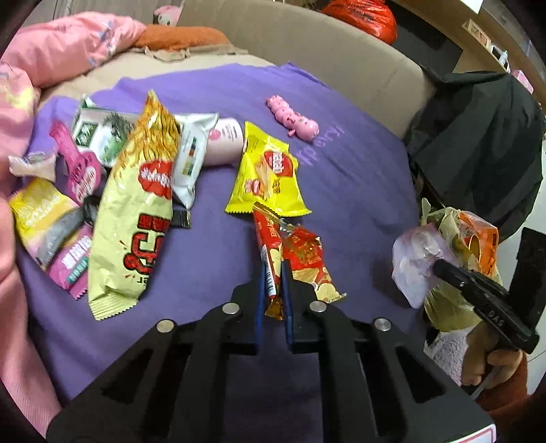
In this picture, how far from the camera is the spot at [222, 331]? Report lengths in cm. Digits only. 6.4
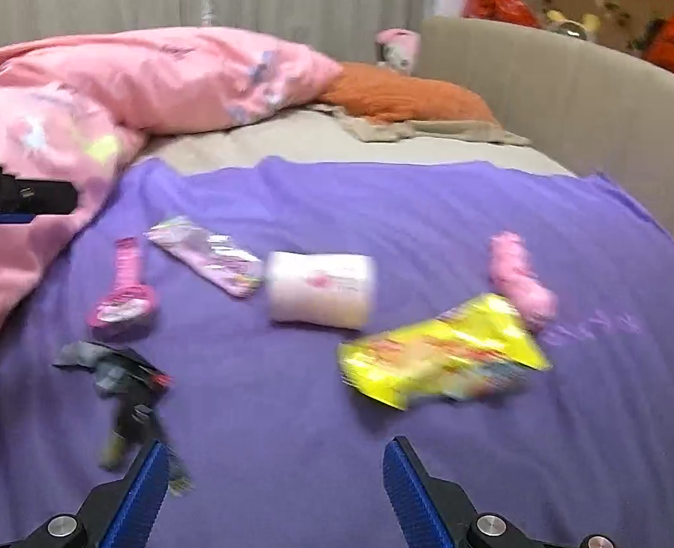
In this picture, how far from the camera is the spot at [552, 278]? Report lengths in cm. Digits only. 37.1
